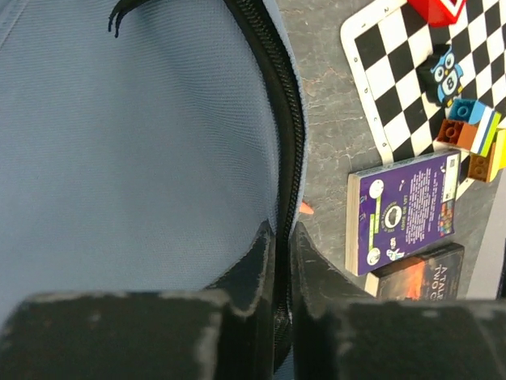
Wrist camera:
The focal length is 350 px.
Q1. As a diptych made by cutting this image in two, which panel shows the purple book at 401,194, right or left?
A1. right

Q2. For someone standing behind the camera and looking the same way, is the bag at 122,141 to their right or left?
A2. left

